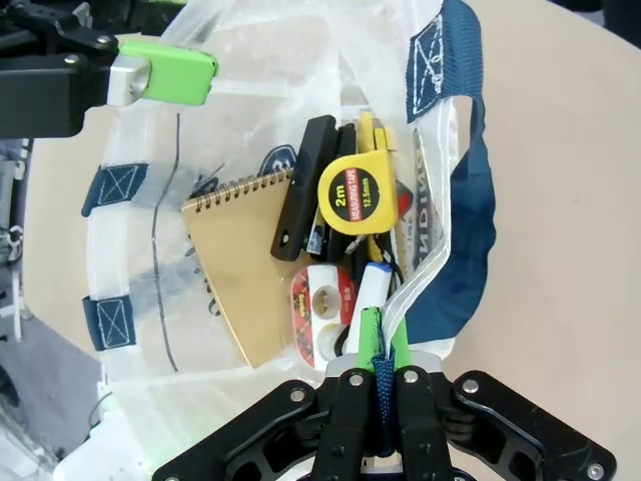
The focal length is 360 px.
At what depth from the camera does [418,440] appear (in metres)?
0.075

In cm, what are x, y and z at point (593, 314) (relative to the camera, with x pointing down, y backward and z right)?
(7.2, -31.1, 29.5)

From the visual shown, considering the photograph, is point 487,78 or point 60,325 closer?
point 487,78

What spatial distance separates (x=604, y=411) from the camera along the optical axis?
1.055 ft

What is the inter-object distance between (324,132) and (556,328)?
1.007 feet

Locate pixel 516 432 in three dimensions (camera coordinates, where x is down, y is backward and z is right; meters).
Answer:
(0.047, -0.075, 0.050)

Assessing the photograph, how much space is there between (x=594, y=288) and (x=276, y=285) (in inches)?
12.91

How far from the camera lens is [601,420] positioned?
1.062 feet

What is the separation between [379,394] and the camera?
0.341ft

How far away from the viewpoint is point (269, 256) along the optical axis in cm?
29.5

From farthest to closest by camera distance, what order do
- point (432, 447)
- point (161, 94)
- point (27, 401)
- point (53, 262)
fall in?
point (27, 401), point (53, 262), point (161, 94), point (432, 447)

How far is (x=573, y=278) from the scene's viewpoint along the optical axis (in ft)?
1.022

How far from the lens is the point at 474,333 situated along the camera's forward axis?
341mm

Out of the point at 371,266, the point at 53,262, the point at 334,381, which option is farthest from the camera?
the point at 53,262

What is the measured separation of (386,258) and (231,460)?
0.744 ft

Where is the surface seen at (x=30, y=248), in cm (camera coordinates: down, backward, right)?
(0.1, -44.6, -46.4)

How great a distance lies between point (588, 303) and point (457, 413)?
33.2 cm

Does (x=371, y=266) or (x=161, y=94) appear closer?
(x=161, y=94)

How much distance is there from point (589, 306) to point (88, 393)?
6.536 ft

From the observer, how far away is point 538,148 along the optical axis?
0.985 feet

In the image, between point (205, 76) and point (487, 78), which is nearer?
point (205, 76)

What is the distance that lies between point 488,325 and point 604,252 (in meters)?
0.153

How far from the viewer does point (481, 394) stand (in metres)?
0.089
